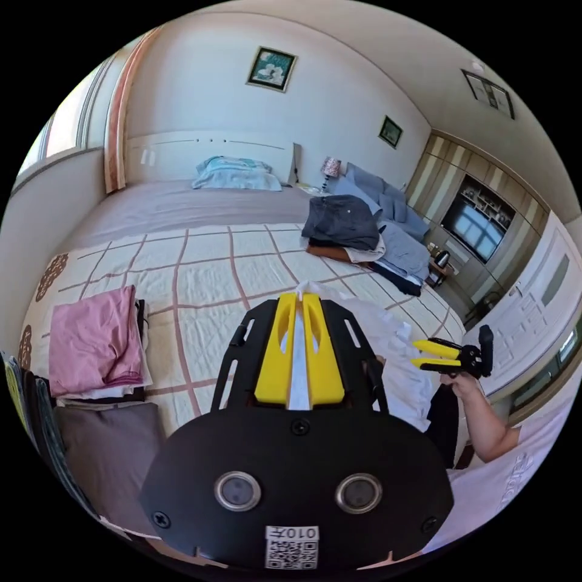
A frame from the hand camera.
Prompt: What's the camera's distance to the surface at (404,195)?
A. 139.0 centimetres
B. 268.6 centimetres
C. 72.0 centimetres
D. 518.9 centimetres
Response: B. 268.6 centimetres

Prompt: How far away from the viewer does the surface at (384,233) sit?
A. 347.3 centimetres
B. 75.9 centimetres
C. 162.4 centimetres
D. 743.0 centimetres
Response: B. 75.9 centimetres

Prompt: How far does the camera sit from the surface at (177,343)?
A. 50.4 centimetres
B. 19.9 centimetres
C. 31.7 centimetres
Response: C. 31.7 centimetres

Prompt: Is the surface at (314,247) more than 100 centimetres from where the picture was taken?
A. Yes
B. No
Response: B. No

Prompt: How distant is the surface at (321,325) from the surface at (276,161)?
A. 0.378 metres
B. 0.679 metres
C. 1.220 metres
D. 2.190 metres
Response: D. 2.190 metres

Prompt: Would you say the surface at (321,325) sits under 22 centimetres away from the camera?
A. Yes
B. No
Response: A. Yes

